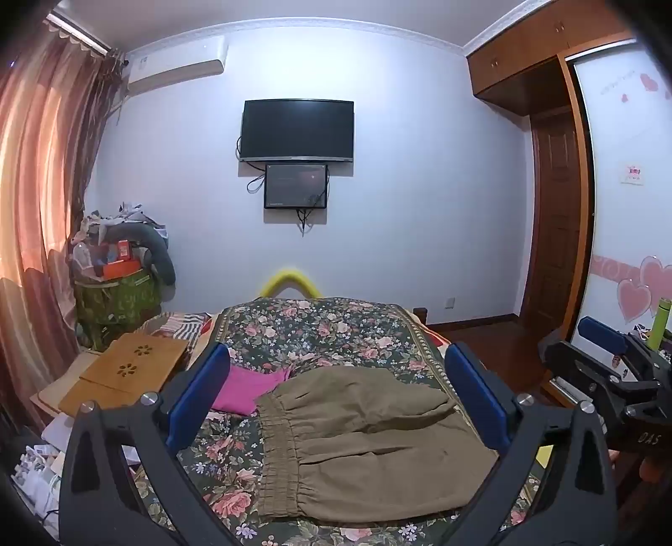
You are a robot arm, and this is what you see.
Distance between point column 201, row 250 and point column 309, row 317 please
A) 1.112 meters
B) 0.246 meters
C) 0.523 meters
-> A
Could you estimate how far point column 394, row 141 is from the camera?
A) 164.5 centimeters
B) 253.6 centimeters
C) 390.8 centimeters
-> A
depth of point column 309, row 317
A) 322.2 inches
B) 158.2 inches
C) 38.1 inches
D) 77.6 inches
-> C
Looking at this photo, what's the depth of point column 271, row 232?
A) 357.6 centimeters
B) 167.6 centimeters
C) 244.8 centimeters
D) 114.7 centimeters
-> B
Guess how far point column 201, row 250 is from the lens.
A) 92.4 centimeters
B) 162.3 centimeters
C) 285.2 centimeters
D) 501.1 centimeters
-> B
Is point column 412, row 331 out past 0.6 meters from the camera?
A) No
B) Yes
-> B
